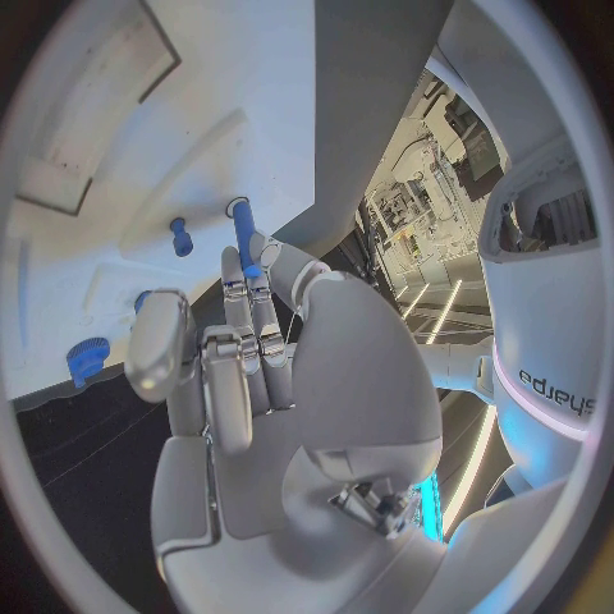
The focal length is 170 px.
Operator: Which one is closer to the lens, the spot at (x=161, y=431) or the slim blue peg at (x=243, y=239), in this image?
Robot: the slim blue peg at (x=243, y=239)
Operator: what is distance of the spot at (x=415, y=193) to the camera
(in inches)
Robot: 100.6 in
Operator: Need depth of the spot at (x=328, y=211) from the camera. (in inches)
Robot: 11.8 in
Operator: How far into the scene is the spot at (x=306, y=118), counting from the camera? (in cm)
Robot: 9.9 cm
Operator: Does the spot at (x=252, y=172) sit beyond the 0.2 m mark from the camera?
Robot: no
